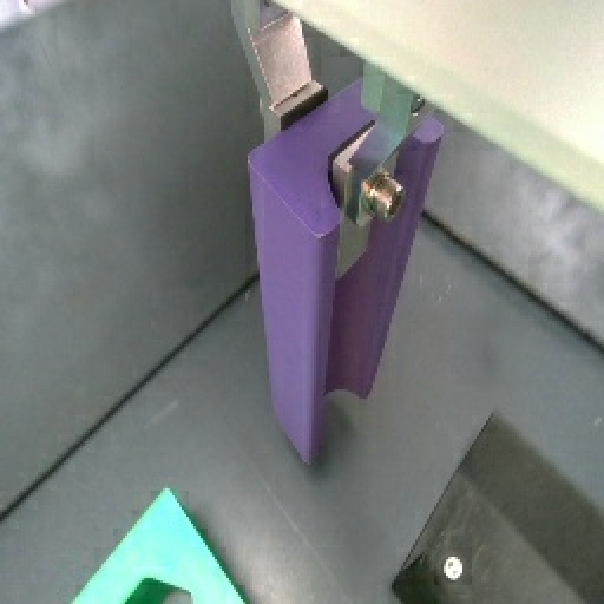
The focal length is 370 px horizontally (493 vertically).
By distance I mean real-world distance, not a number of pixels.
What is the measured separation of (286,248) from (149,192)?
0.205 meters

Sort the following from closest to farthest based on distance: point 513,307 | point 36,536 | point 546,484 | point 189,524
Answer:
point 189,524
point 546,484
point 36,536
point 513,307

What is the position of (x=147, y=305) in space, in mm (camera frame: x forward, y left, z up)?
(297, 119, -1)

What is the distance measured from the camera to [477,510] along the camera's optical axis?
246 mm

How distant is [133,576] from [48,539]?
0.332 ft

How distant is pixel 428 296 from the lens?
33.5 cm

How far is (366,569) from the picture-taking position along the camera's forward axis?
23.9 cm

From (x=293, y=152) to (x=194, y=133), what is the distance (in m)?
0.212

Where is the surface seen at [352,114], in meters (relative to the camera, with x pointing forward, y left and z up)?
(0.136, -0.021, 0.053)

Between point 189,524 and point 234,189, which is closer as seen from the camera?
point 189,524

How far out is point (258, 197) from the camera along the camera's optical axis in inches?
5.18

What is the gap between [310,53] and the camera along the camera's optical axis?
1.184ft

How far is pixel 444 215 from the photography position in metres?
0.361

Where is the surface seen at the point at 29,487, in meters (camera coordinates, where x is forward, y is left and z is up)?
(0.263, 0.191, -0.099)

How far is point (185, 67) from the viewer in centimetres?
30.3

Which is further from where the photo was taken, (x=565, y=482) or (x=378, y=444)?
(x=378, y=444)

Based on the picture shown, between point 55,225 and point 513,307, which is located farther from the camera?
point 513,307

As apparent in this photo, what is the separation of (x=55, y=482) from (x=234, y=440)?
0.437ft

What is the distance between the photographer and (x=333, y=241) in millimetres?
117

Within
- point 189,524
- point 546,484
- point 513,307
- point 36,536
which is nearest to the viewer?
point 189,524

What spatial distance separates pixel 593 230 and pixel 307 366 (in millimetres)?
281

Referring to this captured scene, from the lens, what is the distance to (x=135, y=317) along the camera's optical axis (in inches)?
11.55

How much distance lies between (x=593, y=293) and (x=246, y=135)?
12.17 inches
